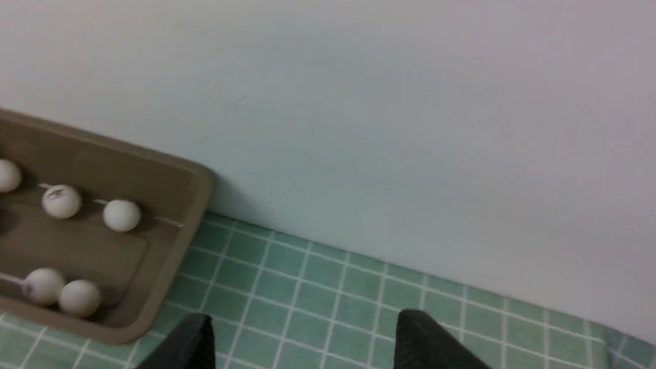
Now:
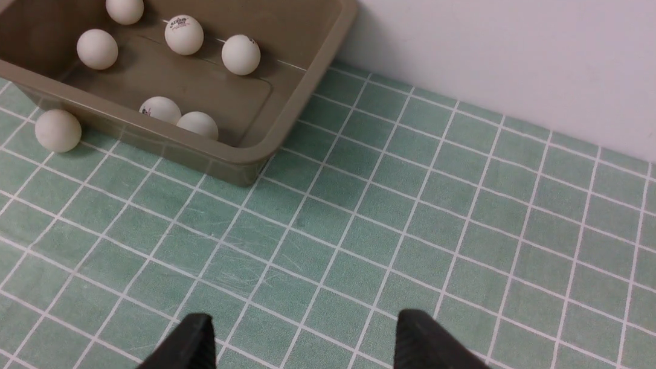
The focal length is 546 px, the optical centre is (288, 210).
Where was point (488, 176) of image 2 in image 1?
[339, 310]
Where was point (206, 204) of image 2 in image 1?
[94, 364]
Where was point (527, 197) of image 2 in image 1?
[370, 327]
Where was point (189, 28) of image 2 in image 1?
[66, 197]
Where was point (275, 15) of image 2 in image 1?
[149, 181]
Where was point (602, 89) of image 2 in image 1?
[418, 236]
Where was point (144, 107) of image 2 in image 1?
[28, 281]
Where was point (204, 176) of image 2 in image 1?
[90, 339]
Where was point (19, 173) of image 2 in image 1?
out of view
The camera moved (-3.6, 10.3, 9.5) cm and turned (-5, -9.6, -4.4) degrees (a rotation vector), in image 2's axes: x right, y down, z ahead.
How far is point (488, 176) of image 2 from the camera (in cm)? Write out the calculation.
Same point in image 1: (339, 310)
Lens distortion: small
With the camera's turn undone = (339, 310) rotated by (5, 9.6, 4.4) degrees = (426, 271)
Disparity in y = 271 - 176 = 95 px
Pixels from centre = 271 - 210 = 61 px
Depth = (focal length × move down - pixels from centre × move ahead) / disparity = (546 × 10.3 - 61 × 9.5) / 95 = (5623.8 - 579.5) / 95 = 5044.3 / 95 = 53.1 cm
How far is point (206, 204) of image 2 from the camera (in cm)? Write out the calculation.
Same point in image 1: (94, 364)
Lens distortion: small
With the camera's turn undone = (94, 364) rotated by (5, 9.6, 4.4) degrees = (186, 297)
Disparity in y = 297 - 204 = 93 px
Pixels from centre = 297 - 210 = 87 px
Depth = (focal length × move down - pixels from centre × move ahead) / disparity = (546 × 10.3 - 87 × 9.5) / 93 = (5623.8 - 826.5) / 93 = 4797.3 / 93 = 51.6 cm
